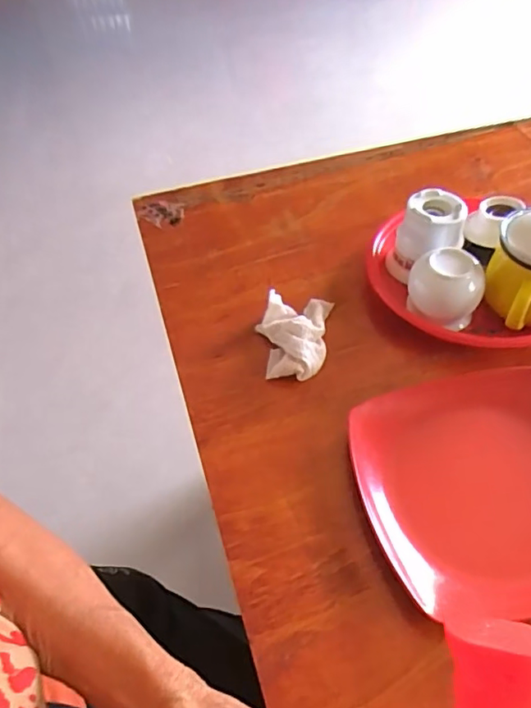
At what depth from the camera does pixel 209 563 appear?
101.0cm

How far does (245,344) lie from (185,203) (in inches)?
10.65

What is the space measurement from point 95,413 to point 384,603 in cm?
87.6

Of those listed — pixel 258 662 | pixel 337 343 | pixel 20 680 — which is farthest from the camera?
pixel 337 343

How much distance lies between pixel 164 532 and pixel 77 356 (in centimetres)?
49.4

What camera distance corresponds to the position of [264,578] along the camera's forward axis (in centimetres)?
40.4

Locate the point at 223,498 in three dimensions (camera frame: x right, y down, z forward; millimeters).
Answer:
(-34, 120, 449)

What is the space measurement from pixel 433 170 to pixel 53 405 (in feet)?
2.875

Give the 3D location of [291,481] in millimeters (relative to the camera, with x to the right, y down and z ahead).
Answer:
(23, 110, 459)

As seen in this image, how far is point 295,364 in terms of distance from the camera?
51.7 centimetres

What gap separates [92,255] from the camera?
163.6cm

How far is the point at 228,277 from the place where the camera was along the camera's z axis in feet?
2.095

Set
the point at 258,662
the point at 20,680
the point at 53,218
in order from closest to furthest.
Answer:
1. the point at 20,680
2. the point at 258,662
3. the point at 53,218

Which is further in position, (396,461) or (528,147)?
(528,147)

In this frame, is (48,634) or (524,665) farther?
(48,634)

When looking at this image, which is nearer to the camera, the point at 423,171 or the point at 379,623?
the point at 379,623

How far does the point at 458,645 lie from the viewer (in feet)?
0.681

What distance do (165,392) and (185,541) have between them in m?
0.315

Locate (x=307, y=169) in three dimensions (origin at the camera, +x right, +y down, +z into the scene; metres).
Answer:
(0.061, -0.258, 0.783)

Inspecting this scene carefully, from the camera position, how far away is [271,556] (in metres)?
0.415

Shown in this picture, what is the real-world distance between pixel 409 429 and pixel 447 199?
270 mm

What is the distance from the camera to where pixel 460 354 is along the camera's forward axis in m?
0.531

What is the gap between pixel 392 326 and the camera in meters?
0.567
